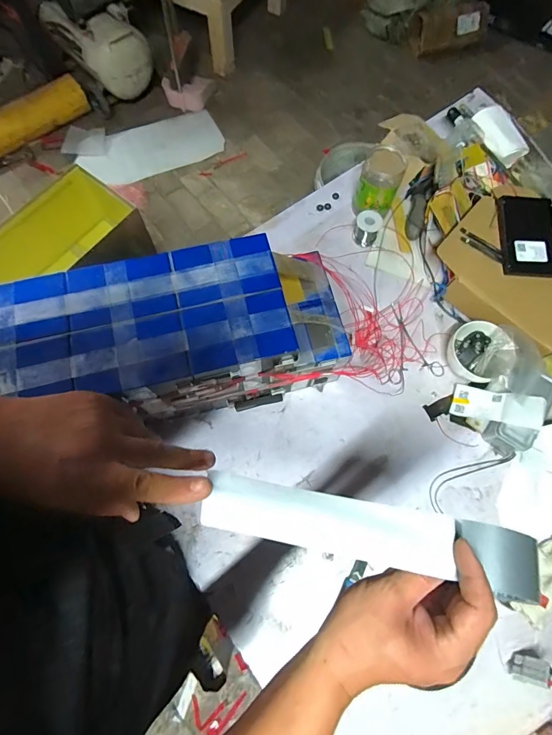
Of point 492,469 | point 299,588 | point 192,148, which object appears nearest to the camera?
point 299,588

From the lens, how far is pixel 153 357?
0.520 metres

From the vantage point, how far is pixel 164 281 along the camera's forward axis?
555 millimetres

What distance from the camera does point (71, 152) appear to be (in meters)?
1.783

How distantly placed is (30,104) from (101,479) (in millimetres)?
2085

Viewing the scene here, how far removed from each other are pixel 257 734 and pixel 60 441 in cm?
25.9

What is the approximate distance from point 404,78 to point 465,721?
8.231 ft

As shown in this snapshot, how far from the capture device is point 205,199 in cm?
171.8

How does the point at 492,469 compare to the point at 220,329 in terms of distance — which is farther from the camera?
the point at 492,469

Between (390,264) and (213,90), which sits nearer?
(390,264)

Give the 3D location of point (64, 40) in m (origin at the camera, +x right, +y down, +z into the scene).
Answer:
(-0.913, -1.415, 1.682)

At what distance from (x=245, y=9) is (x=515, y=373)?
2.581m

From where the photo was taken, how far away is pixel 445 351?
0.779 metres

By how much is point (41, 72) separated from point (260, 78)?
107.3 cm

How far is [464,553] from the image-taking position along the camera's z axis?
0.304 meters

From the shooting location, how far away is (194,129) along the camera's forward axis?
1.828m

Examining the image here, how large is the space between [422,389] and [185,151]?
5.431 ft

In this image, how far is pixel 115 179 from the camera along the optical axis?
5.967 feet

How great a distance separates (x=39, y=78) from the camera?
1929mm

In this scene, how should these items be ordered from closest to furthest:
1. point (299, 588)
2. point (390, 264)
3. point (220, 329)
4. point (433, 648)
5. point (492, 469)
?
point (433, 648)
point (220, 329)
point (299, 588)
point (492, 469)
point (390, 264)

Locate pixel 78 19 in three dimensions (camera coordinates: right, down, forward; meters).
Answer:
(-0.782, -1.377, 1.537)

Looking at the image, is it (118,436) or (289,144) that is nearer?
(118,436)

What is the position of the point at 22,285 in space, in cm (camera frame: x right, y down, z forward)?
(-35.8, -11.6, 54.9)
